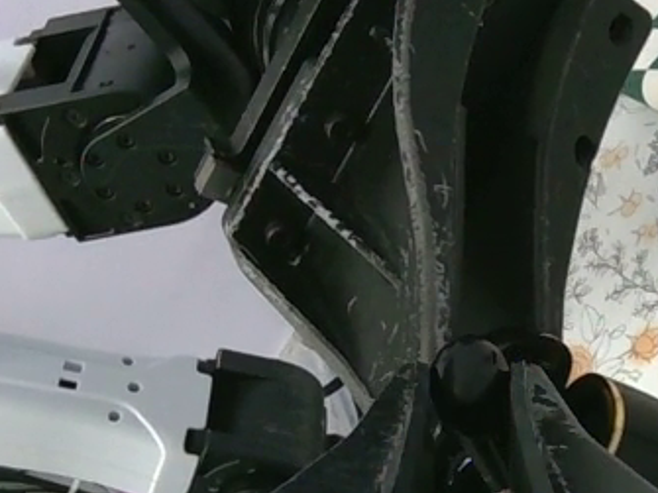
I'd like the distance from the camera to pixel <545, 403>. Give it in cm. 11.7
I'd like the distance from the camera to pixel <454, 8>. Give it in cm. 18.3
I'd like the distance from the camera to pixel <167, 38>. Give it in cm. 27.0
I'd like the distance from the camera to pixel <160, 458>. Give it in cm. 42.4
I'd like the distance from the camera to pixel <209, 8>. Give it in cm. 26.3
